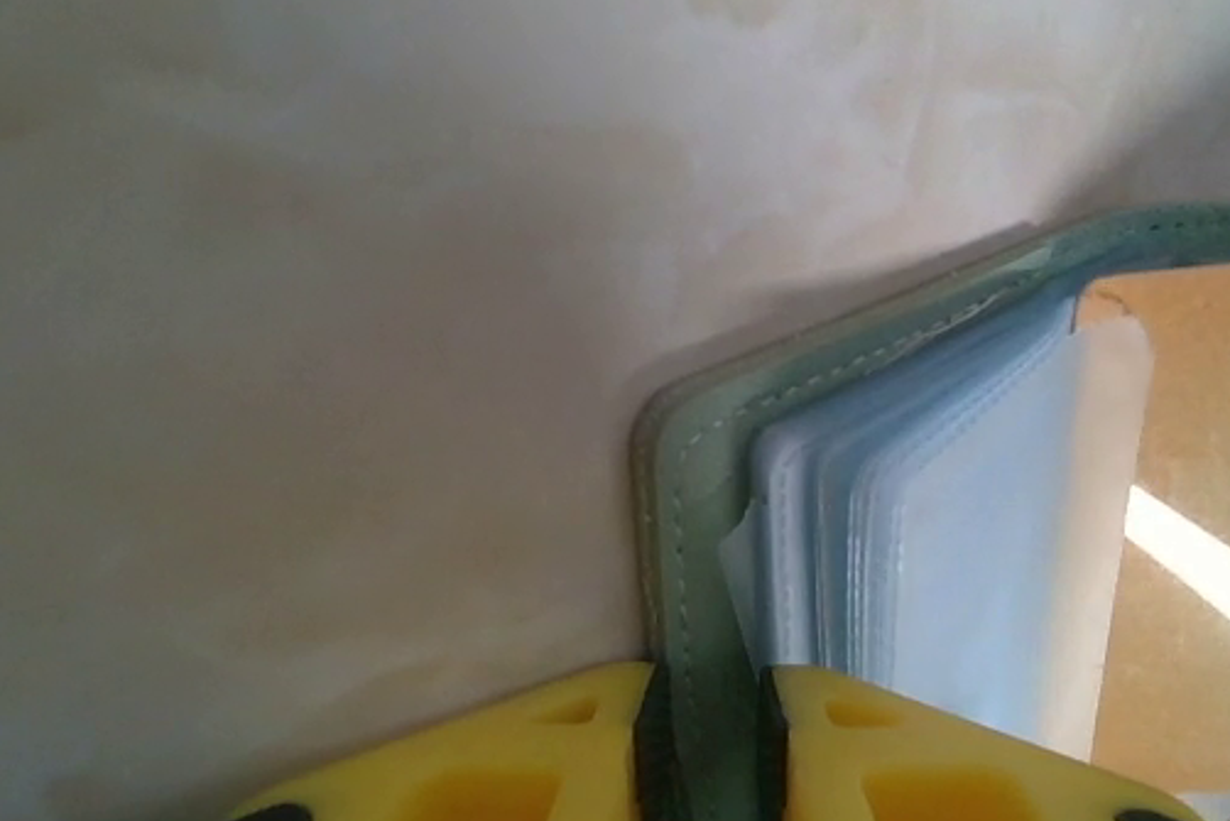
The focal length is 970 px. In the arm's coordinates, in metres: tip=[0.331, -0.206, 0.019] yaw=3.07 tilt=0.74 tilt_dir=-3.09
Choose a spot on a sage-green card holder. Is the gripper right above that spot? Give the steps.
Sage-green card holder: at (699, 496)
Going straight down, the gripper lands at: (714, 708)
Offset right in the image ≈ -0.001 m
Offset up in the image ≈ 0.023 m
Image right, in the arm's axes = (cos(yaw), sin(yaw)) = (cos(3.07), sin(3.07)) = (-0.997, 0.072)
Image up, in the arm's axes = (-sin(yaw), cos(yaw)) = (-0.072, -0.997)
Move = offset right · image right + offset up · image up = -0.001 · (-0.997, 0.072) + 0.023 · (-0.072, -0.997) = (-0.001, -0.023) m
Target = tip + move = (0.331, -0.206) + (-0.001, -0.023) = (0.330, -0.229) m
Length of the move = √((-0.001)² + (-0.023)²) = 0.023 m
Lined up (within 0.02 m)? 0.023 ≥ 0.02, so no
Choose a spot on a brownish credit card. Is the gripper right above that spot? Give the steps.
Brownish credit card: at (1226, 496)
Going straight down, the gripper lands at: (714, 708)
Offset right in the image ≈ 0.072 m
Offset up in the image ≈ 0.004 m
Image right, in the arm's axes = (cos(yaw), sin(yaw)) = (cos(3.07), sin(3.07)) = (-0.997, 0.072)
Image up, in the arm's axes = (-sin(yaw), cos(yaw)) = (-0.072, -0.997)
Move = offset right · image right + offset up · image up = 0.072 · (-0.997, 0.072) + 0.004 · (-0.072, -0.997) = (-0.072, 0.001) m
Target = tip + move = (0.331, -0.206) + (-0.072, 0.001) = (0.259, -0.205) m
Length of the move = √((-0.072)² + 0.001²) = 0.072 m
Lined up (within 0.02 m)? 0.072 ≥ 0.02, so no
